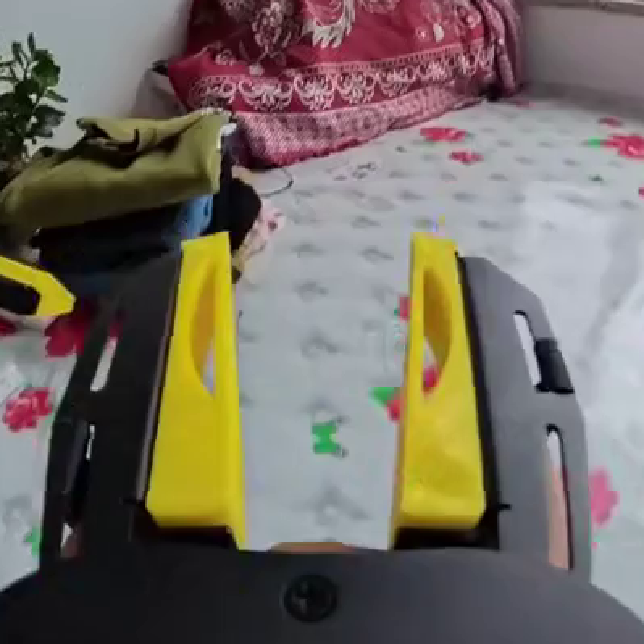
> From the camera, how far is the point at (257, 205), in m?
0.72 metres
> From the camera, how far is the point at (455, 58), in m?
1.19 metres
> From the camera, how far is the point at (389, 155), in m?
1.04 metres
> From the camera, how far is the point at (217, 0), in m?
1.06 metres
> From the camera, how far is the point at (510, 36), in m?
1.25 metres
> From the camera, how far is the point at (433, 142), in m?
1.08 metres
